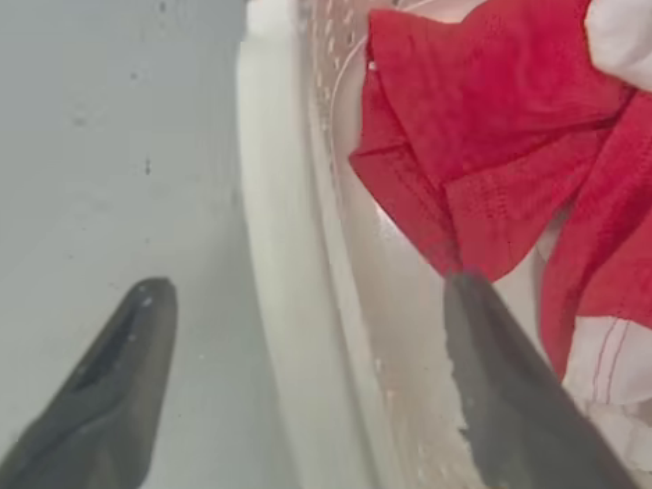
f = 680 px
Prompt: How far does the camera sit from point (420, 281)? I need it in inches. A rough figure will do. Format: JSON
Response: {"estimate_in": 10}

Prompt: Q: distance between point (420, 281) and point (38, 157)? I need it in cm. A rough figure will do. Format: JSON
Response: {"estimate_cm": 16}

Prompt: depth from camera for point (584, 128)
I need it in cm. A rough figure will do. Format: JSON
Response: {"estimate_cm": 25}

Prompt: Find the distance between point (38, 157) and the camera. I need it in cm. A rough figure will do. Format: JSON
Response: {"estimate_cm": 28}

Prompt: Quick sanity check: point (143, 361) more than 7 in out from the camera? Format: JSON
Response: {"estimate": false}

